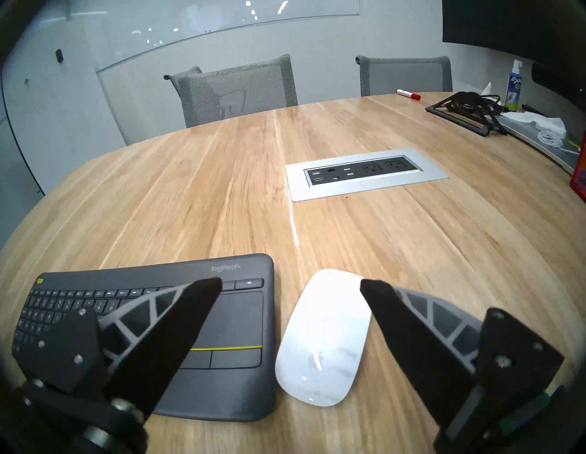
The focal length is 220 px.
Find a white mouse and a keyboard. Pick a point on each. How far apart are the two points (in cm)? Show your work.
White mouse: pixel (322, 344), depth ≈ 15.2 cm
Keyboard: pixel (224, 380), depth ≈ 14.3 cm
Gap across the image ≈ 7.3 cm
Depth gap = 15.2 − 14.3 = 0.9 cm
Total distance = √(gap across the image² + depth gap²) = √(7.3² + 0.9²) = 7.4 cm
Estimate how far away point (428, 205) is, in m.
0.276
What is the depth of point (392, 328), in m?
0.082
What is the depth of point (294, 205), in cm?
31.4
